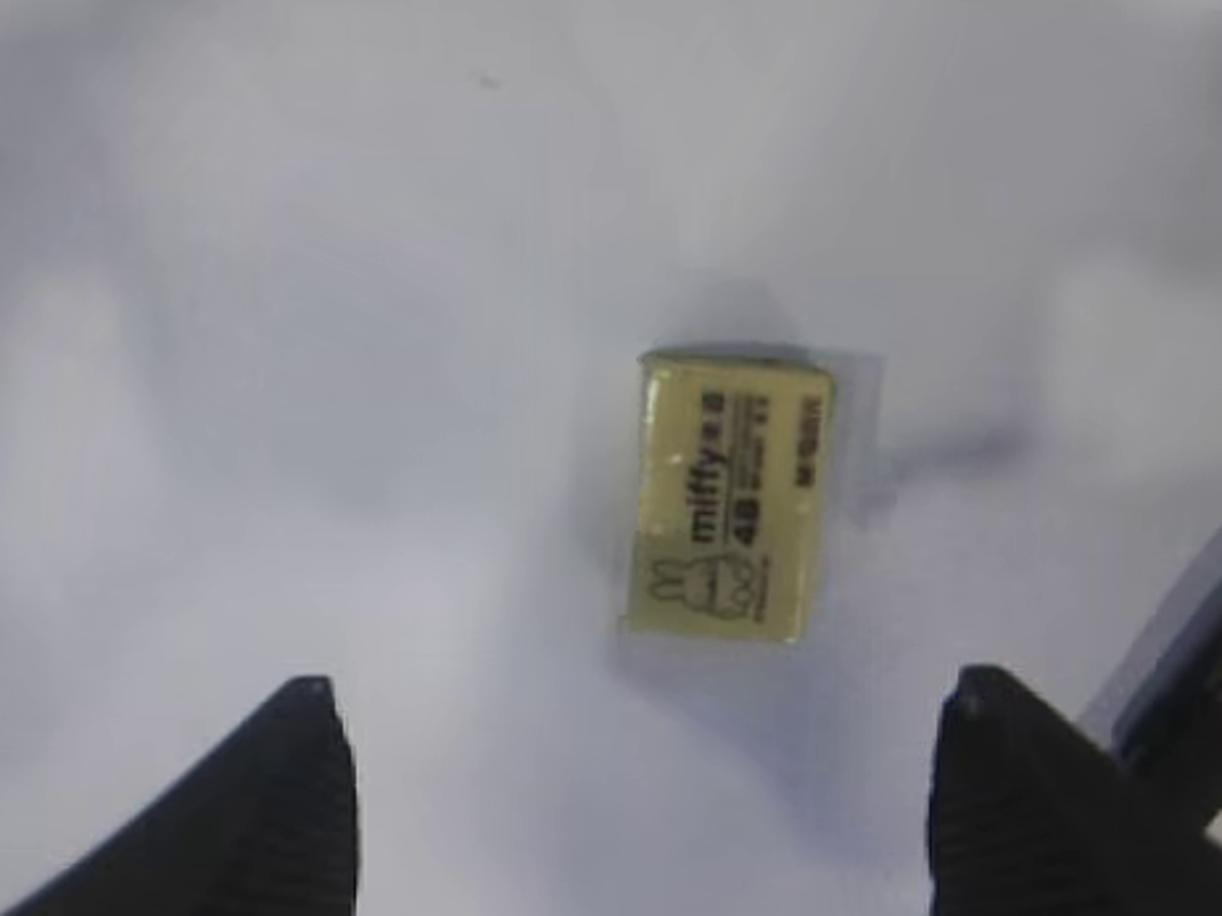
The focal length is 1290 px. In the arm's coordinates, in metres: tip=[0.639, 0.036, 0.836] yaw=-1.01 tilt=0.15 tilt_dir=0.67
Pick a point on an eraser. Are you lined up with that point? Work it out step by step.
Eraser: pixel (724, 492)
Where the gripper would land: (635, 588)
Offset right in the picture ~ 0.010 m
Offset up in the picture ~ 0.012 m
Picture right, in the arm's axes = (cos(yaw), sin(yaw)) = (cos(-1.01), sin(-1.01)) = (0.532, -0.847)
Picture up, in the arm's axes = (-sin(yaw), cos(yaw)) = (0.847, 0.532)
Move = offset right * picture right + offset up * picture up = 0.010 * (0.532, -0.847) + 0.012 * (0.847, 0.532) = (0.015, -0.002) m
Target = tip + move = (0.639, 0.036) + (0.015, -0.002) = (0.654, 0.034) m
Distance to move = sqrt(0.015**2 + (-0.002)**2) = 0.015 m
Lined up (within 0.02 m)? 0.015 < 0.02, so yes
